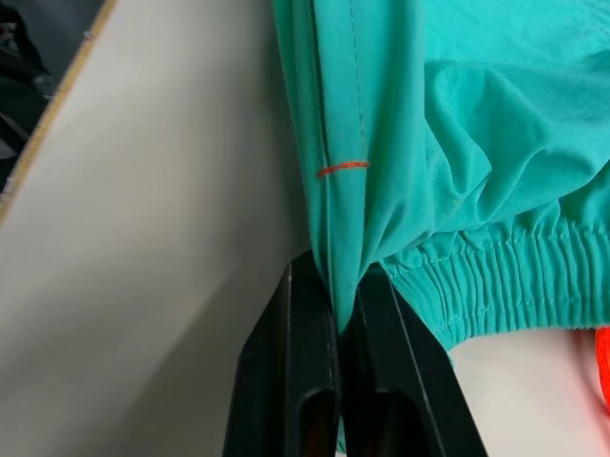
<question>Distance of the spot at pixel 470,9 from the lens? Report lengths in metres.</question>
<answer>Estimated at 0.134 m.</answer>
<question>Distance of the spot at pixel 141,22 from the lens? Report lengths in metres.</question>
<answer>Estimated at 0.123 m.</answer>
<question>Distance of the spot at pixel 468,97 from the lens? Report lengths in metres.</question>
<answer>Estimated at 0.117 m.</answer>
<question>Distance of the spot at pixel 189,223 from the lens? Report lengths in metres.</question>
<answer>Estimated at 0.103 m.</answer>
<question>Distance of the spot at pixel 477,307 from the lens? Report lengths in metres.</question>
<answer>Estimated at 0.115 m.</answer>
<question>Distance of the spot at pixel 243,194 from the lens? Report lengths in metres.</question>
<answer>Estimated at 0.111 m.</answer>
